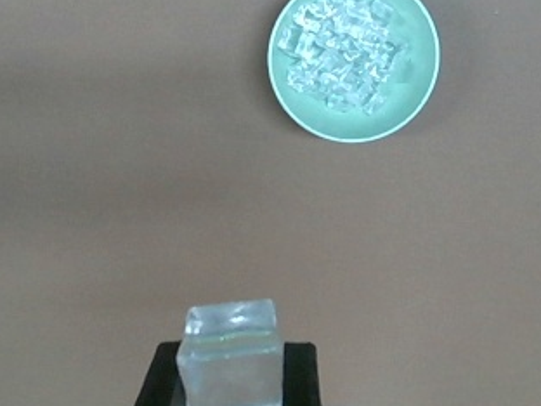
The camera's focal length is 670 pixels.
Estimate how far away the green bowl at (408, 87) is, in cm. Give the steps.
Actual span ≈ 13.6 cm
Opposite edges: (267, 57), (439, 57)
Span in the image = 439 - 267 = 172 px
Distance = focal length · actual span / span in the image = 670 · 13.6 / 172 = 53.0 cm
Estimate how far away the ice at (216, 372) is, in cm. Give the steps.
Actual span ≈ 2.2 cm
Opposite edges: (180, 376), (282, 365)
Span in the image = √((282 - 180)² + (376 - 365)²) = 103 px
Distance = focal length · actual span / span in the image = 670 · 2.2 / 103 = 14.3 cm
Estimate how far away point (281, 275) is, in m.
0.627
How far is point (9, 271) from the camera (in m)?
0.633
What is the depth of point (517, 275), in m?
0.622
